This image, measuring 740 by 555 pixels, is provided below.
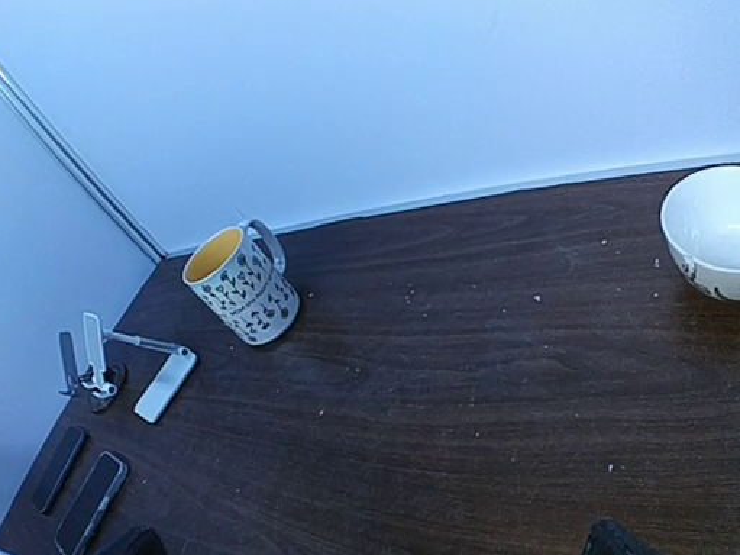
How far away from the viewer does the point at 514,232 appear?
493 mm

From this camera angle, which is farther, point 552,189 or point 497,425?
point 552,189

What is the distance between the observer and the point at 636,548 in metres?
0.072

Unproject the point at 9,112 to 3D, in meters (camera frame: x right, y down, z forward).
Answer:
(-0.687, -0.324, 0.730)

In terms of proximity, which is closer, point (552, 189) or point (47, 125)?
point (552, 189)

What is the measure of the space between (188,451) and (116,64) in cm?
56.9

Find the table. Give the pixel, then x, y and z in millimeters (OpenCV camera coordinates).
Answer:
[474, 431], at (81, 118, 361)

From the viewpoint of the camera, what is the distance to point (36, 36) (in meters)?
0.633

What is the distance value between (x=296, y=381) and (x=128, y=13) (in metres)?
0.545

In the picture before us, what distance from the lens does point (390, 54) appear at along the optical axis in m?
0.502

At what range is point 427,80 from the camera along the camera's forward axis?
51.1cm

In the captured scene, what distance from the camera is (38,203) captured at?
785mm

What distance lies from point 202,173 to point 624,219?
62.5cm

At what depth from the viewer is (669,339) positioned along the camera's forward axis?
1.063 feet

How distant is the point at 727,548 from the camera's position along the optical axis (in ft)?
0.676

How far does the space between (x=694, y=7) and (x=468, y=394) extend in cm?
41.0

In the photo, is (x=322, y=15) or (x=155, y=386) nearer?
(x=322, y=15)

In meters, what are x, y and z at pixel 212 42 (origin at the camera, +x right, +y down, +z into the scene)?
(-0.201, -0.303, 0.563)
